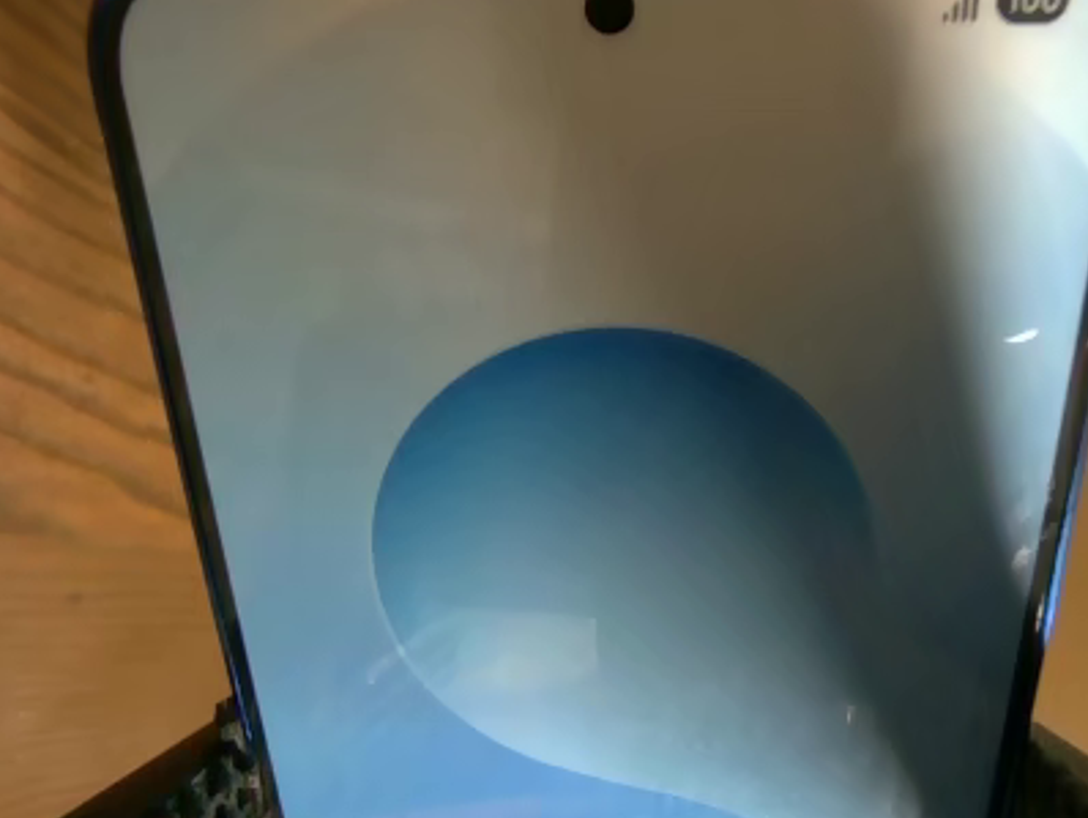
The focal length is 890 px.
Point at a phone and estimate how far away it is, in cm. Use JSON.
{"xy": [624, 244], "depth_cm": 6.8}
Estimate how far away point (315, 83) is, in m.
0.06
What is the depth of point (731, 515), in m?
0.08
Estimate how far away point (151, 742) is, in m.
0.30
